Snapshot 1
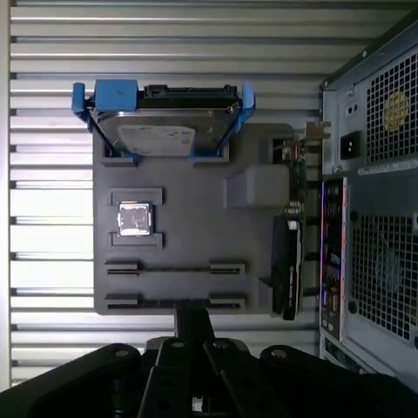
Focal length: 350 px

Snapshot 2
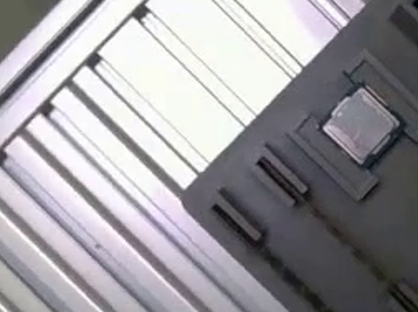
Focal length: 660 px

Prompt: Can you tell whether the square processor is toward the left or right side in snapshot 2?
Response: Right

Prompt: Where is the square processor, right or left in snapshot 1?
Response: Left

